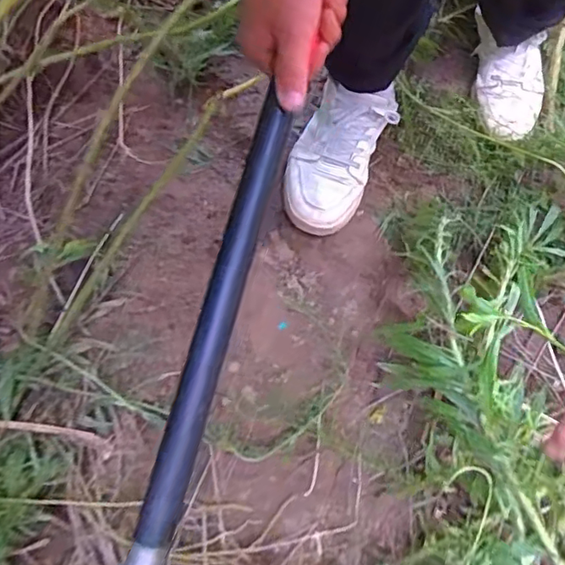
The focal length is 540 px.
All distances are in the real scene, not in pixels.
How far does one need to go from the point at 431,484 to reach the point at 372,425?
15.0 centimetres

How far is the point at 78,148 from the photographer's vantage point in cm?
79.1

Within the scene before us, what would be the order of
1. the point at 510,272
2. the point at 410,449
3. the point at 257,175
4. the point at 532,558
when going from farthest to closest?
the point at 410,449 → the point at 510,272 → the point at 532,558 → the point at 257,175

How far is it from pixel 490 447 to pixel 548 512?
66 millimetres

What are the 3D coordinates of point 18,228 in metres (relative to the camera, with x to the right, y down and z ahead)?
(-0.327, -0.084, 0.791)

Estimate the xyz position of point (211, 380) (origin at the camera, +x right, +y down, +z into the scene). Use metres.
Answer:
(-0.042, 0.060, 0.414)

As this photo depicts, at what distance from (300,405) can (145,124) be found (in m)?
0.447

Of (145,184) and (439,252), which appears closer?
(439,252)

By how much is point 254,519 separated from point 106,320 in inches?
11.17

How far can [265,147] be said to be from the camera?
403mm

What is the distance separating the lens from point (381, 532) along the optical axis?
2.037ft

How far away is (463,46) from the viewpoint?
0.802 metres

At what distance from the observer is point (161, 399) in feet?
2.314

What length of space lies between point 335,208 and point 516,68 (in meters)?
0.363

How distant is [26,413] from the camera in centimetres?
72.8

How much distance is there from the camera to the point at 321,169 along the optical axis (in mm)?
700

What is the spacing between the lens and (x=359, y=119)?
692 millimetres

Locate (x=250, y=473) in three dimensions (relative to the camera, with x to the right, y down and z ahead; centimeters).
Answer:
(-2.3, 19.7, 68.1)

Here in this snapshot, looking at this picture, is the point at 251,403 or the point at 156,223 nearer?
the point at 251,403

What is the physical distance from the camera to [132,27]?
34.09 inches

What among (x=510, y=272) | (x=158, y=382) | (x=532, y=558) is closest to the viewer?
(x=532, y=558)

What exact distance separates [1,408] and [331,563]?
397mm

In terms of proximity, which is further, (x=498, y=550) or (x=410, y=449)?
(x=410, y=449)
